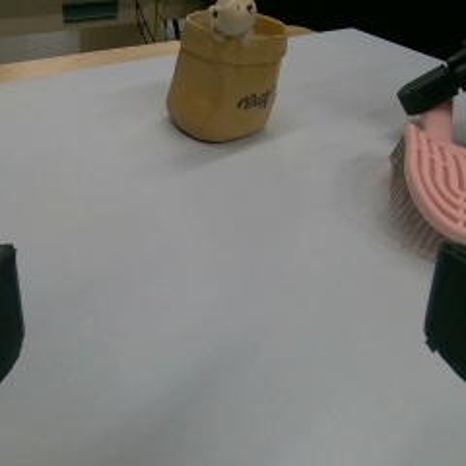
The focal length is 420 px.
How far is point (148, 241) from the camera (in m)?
0.23
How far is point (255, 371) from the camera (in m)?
0.18
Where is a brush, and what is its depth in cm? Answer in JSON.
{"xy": [461, 200], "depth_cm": 24.1}
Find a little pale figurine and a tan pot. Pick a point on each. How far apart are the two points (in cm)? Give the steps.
Little pale figurine: pixel (237, 24), depth: about 26.1 cm
Tan pot: pixel (226, 72), depth: about 28.7 cm
Offset across the image: about 2.1 cm
Depth offset = 28.7 - 26.1 = 2.6 cm
Straight-line distance = sqrt(offset across the image^2 + depth offset^2) = sqrt(2.1^2 + 2.6^2) = 3.3 cm
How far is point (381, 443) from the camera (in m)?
0.16
